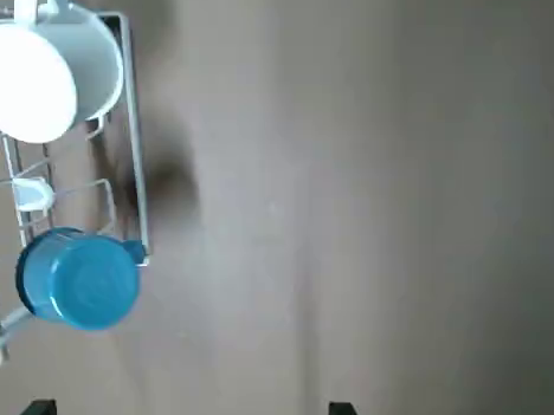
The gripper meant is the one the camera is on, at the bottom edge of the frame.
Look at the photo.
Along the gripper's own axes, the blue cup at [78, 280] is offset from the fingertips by 85 mm to the left, 20 mm up and 142 mm forward.
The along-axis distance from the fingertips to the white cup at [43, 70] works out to 112 mm.
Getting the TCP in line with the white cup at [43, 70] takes 91 mm to the left and 142 mm up.
